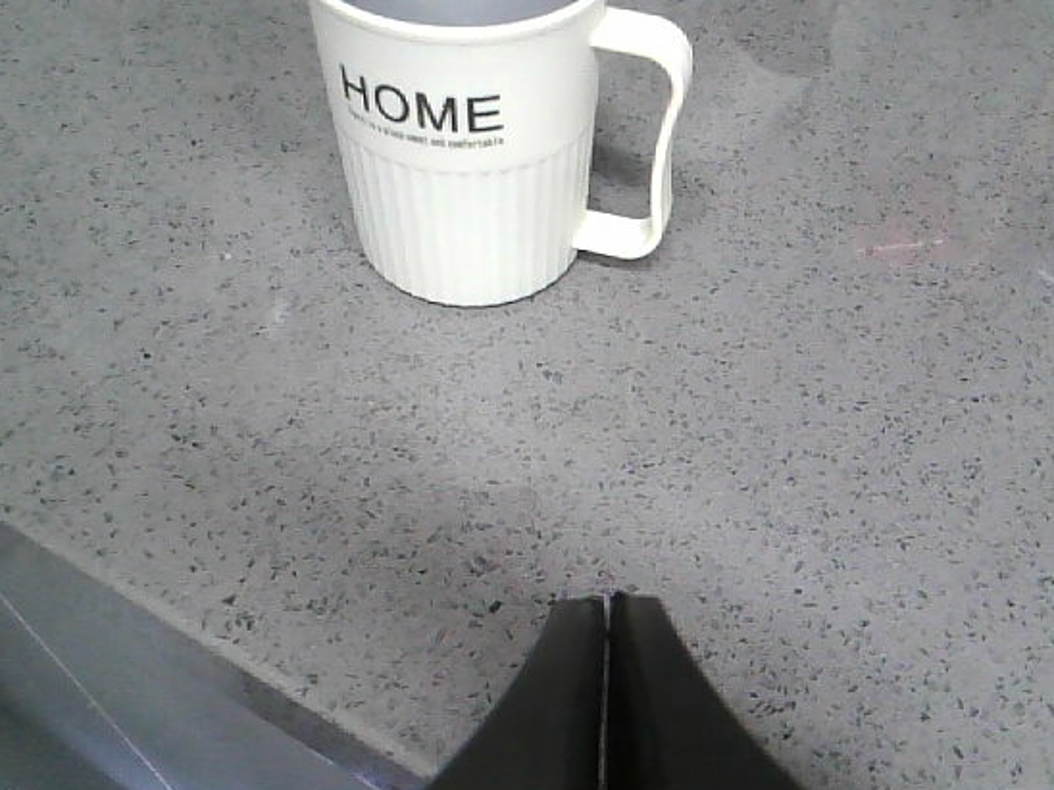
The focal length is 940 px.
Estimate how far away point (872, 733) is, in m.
0.23
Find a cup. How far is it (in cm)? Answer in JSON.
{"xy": [462, 100], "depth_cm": 25.1}
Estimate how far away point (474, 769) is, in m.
0.08
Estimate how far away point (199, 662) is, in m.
0.24
